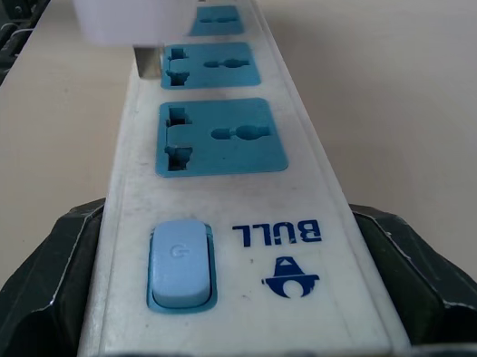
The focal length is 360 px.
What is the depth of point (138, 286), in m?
0.064
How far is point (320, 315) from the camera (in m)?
0.060
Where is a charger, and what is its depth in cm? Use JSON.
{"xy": [134, 1], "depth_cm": 6.0}
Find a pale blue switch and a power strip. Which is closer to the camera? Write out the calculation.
Pale blue switch: at (180, 264), depth ≈ 6.4 cm
Power strip: at (219, 146), depth ≈ 8.9 cm
Compare the depths: 6.4 < 8.9
Closer to the camera: pale blue switch
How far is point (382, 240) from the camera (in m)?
0.072
